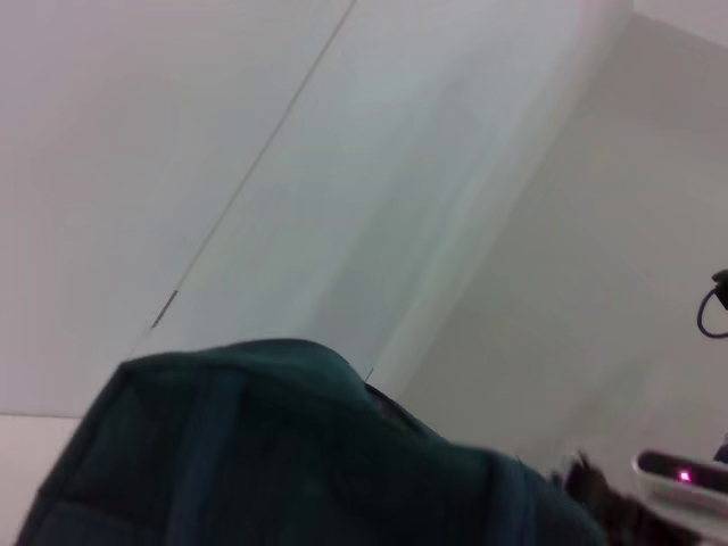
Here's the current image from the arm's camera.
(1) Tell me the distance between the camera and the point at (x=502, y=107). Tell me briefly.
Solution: The depth is 116.1 cm.
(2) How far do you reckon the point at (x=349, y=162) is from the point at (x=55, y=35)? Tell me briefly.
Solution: My estimate is 43.0 cm.
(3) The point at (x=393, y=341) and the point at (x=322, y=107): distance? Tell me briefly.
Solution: That's roughly 65.3 cm.
